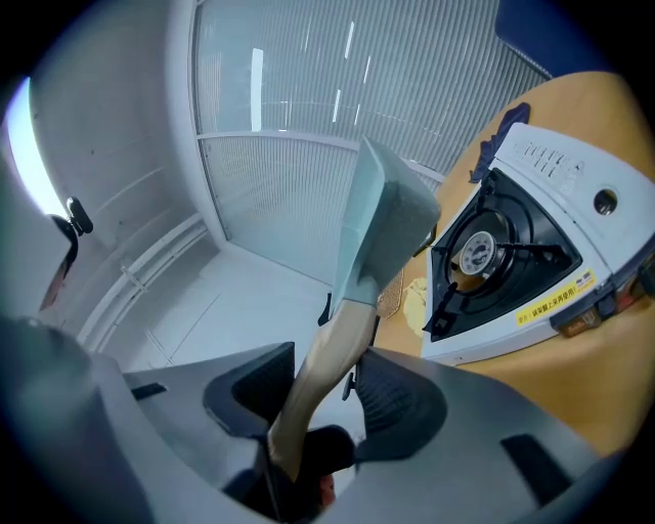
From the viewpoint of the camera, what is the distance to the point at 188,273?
61.87 inches

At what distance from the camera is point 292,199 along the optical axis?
37.38 inches

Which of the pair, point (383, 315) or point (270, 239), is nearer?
point (383, 315)

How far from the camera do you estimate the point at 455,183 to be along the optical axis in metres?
0.41

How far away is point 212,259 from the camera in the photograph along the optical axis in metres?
1.76

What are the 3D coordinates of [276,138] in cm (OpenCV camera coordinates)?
(-28.4, -68.8, 69.3)

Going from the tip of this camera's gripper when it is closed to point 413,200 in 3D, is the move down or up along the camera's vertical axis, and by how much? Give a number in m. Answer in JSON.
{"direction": "up", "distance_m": 0.082}

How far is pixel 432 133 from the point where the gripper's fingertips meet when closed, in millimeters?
804

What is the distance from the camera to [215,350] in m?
1.12

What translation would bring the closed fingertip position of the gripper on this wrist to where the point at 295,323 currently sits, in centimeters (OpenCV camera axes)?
(-30.1, 52.8, 126.3)

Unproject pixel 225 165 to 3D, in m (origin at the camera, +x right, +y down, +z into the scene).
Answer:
(-0.780, -0.741, 0.926)

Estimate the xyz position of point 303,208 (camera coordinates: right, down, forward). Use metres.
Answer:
(-0.161, -0.355, 0.967)

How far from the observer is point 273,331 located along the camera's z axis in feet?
4.31

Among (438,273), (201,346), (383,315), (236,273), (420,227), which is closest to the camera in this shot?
(420,227)

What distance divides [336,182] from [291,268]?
3.217 feet

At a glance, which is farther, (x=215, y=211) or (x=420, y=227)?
(x=215, y=211)

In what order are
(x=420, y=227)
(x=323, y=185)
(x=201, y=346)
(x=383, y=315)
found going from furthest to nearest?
(x=201, y=346) > (x=323, y=185) > (x=383, y=315) > (x=420, y=227)

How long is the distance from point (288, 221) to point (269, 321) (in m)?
0.95

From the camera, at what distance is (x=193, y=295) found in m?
1.42

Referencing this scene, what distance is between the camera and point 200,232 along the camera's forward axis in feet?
5.25

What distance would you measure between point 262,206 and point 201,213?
3.573 feet

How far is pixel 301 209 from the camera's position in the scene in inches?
38.55

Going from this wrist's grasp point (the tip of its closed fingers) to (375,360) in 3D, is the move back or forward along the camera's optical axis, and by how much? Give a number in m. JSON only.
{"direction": "back", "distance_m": 0.033}

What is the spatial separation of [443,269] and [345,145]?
694 millimetres

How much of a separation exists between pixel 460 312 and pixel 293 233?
113.7 centimetres

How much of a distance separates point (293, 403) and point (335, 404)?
4.319 ft

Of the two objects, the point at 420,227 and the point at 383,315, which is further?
the point at 383,315
